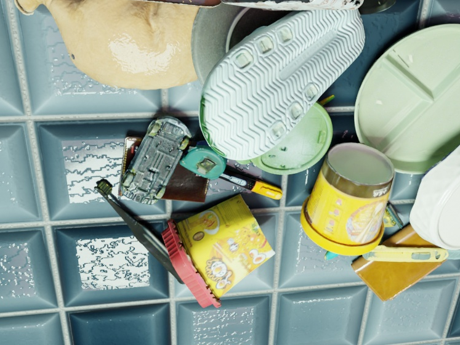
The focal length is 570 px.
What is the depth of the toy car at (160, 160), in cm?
72.7
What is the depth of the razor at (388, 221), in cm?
88.0
